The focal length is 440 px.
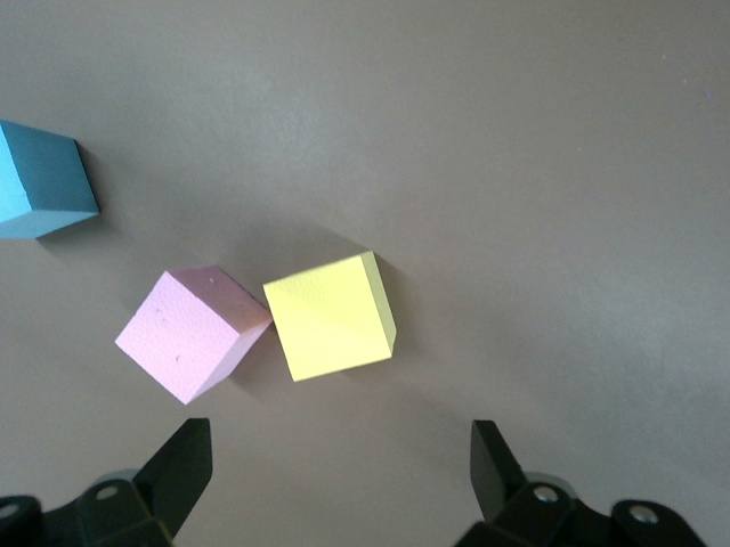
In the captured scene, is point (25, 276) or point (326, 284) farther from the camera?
point (25, 276)

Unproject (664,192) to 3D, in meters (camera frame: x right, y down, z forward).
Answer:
(0.190, -0.055, 0.281)

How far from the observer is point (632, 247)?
0.287 m

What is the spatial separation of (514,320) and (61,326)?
346 millimetres

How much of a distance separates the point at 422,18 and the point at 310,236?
0.162 meters

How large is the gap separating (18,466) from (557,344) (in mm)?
440

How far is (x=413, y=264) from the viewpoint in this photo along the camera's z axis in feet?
1.004

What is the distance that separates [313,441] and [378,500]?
0.066 m

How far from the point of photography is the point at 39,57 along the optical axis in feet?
1.057

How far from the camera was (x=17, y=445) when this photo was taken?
0.365m

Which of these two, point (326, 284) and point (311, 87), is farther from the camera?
point (311, 87)

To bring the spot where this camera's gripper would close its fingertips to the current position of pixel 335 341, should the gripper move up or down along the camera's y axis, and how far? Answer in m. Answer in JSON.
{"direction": "up", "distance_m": 0.026}

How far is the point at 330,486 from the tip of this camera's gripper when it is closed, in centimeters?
19.4

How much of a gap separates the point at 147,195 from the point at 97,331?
115 millimetres

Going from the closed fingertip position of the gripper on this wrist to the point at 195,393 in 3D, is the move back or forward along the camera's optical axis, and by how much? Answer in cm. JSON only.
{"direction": "forward", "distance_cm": 10.8}

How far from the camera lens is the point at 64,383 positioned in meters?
0.352

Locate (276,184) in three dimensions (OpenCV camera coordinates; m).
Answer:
(-0.065, -0.067, 0.312)

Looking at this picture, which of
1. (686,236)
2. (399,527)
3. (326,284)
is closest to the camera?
(326,284)

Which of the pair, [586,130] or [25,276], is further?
[25,276]

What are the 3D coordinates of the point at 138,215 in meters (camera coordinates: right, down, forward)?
(-0.171, -0.047, 0.327)

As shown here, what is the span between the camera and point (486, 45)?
284mm

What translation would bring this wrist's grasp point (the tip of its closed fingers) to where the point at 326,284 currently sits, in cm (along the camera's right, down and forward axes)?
(-1.3, -5.9, 8.6)

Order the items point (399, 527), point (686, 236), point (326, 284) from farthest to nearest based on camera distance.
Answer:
1. point (399, 527)
2. point (686, 236)
3. point (326, 284)

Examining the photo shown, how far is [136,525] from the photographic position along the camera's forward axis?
86 millimetres

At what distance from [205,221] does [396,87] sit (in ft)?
0.539

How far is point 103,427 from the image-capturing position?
352 millimetres

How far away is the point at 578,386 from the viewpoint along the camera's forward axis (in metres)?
0.300
